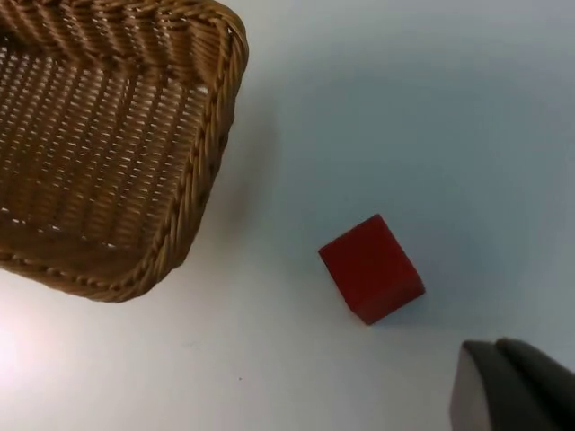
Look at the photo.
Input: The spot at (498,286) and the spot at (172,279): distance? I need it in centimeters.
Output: It comes to 25.7 cm.
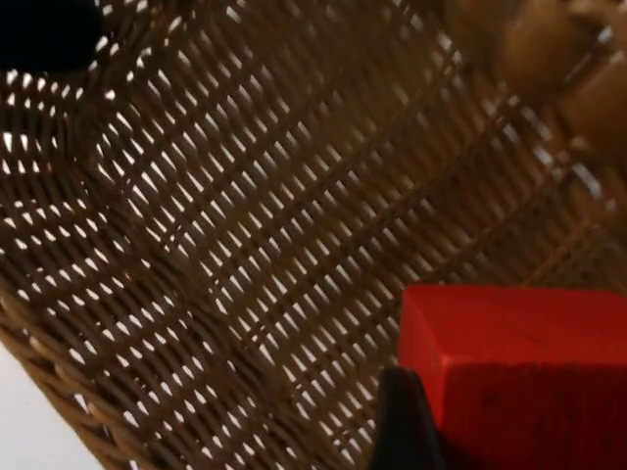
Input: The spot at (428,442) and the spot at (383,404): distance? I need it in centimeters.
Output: It comes to 1.3 cm.
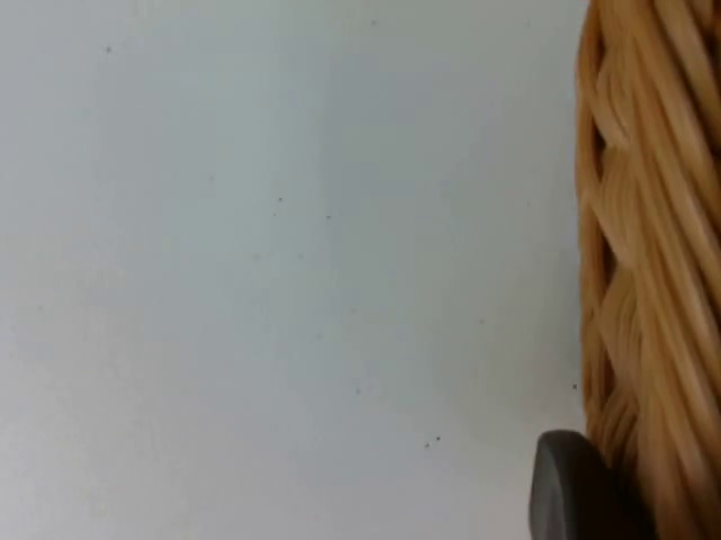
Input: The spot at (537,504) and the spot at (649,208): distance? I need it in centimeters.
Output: It comes to 5.6 cm.
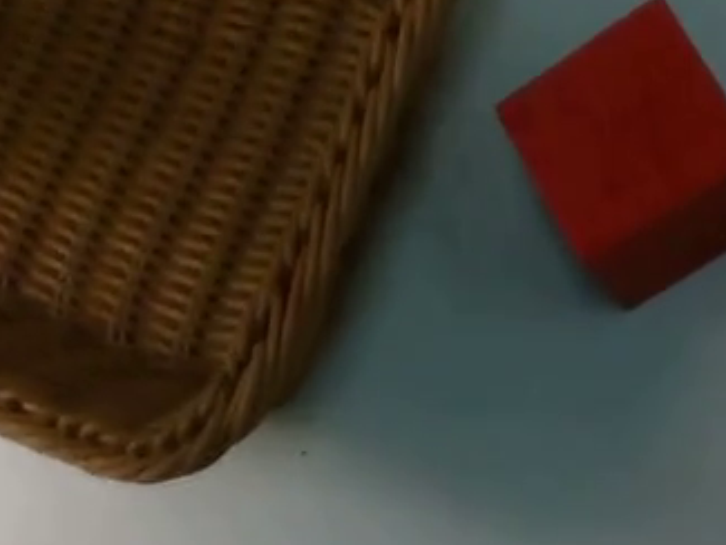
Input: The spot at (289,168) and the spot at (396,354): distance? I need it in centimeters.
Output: It comes to 6.7 cm.
